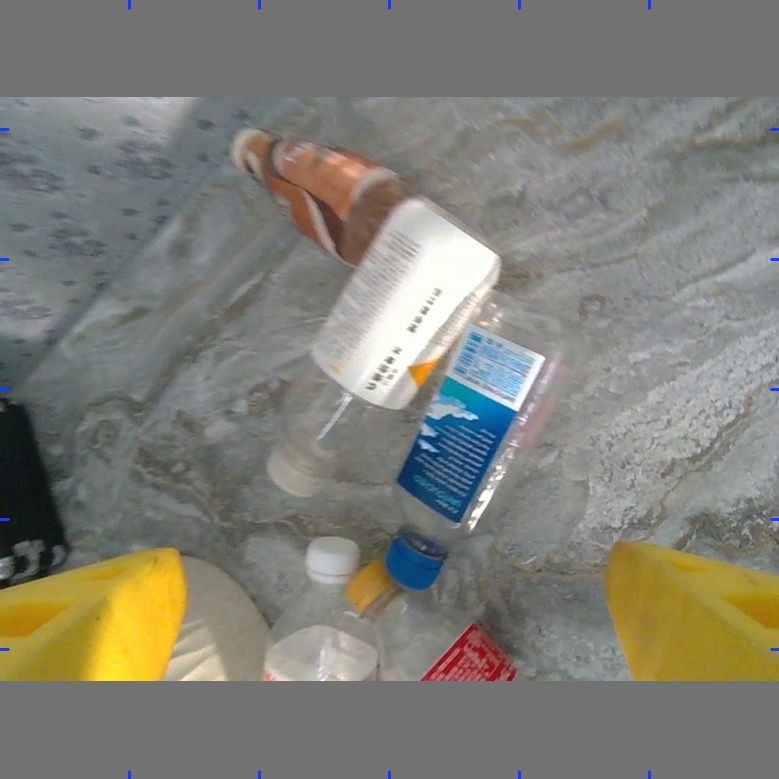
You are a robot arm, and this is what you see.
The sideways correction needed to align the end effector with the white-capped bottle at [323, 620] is 4.3 cm left.
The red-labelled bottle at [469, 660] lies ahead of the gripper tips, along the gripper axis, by 8.5 cm.
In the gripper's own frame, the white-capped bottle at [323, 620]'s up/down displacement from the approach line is 18.5 cm down.
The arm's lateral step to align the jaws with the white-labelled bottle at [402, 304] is 0.5 cm right.
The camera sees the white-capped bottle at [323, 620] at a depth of 29.6 cm.
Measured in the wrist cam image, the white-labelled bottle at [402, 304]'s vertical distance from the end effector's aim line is 0.9 cm up.
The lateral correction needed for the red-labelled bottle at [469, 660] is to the right.
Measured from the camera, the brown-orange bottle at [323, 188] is 26.6 cm away.
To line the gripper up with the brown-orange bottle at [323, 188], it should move 3.8 cm left and 6.1 cm up.
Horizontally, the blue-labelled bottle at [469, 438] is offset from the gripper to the right.
